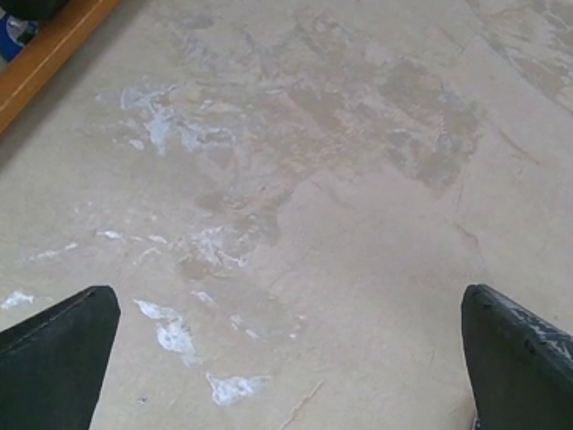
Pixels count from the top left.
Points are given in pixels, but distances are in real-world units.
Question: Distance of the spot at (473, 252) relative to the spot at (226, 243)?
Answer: 144 mm

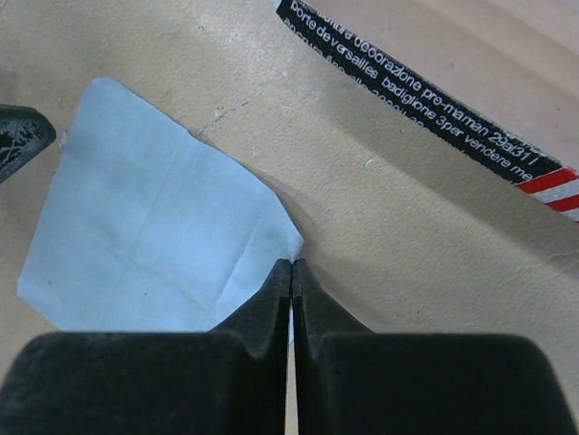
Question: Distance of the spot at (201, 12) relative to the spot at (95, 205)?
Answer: 100 mm

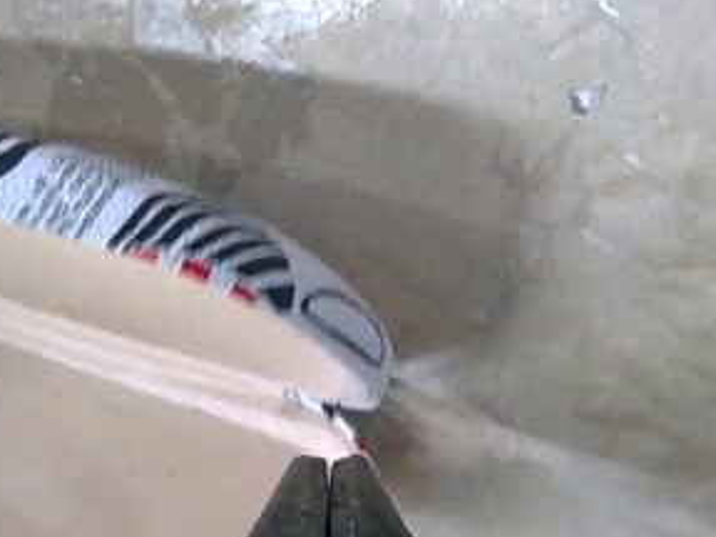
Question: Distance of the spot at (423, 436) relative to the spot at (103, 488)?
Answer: 65 mm

